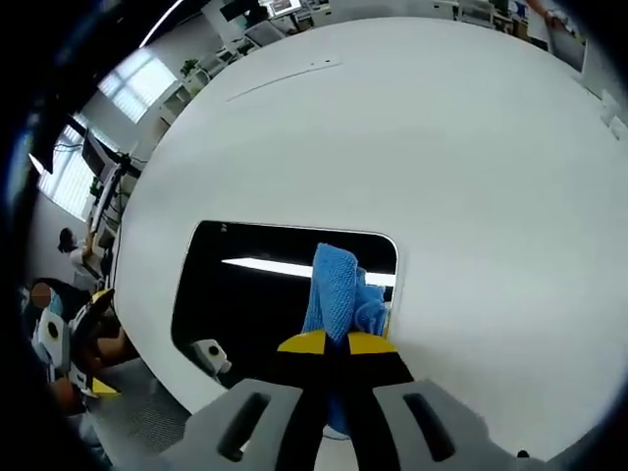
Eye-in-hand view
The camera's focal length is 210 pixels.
Operator: Which of the spot at (423, 182) and the spot at (159, 137) is at the front, depth-wise?
Robot: the spot at (423, 182)
Operator: I need to know if the blue cleaning cloth at (339, 294) is closer than 20 cm to the camera.
Robot: yes
Operator: What's the depth to the spot at (418, 122)? (Unit: centimetres)
Robot: 17.1 cm
Operator: whether the spot at (452, 344) is farther from the viewer than the spot at (266, 224)
Robot: no
Operator: Depth estimate for the spot at (317, 107), please. (Unit: centimetres)
Robot: 22.5 cm
